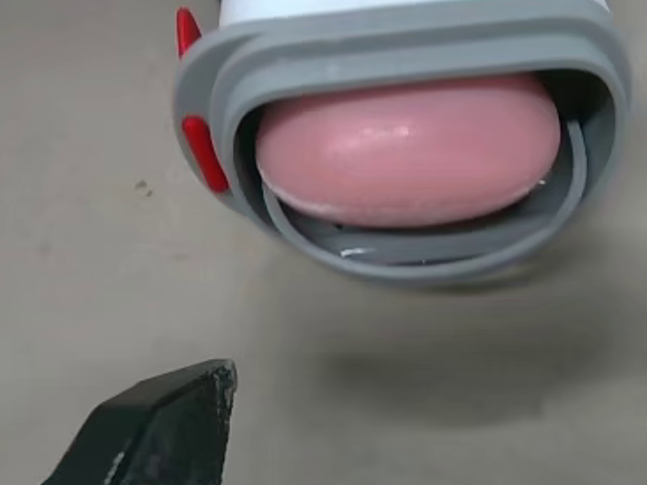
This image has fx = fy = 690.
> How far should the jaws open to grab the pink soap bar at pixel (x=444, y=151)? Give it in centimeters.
2.0 cm
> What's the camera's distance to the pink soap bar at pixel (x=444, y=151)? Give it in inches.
3.8 in
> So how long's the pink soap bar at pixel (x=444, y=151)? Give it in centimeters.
4.4 cm
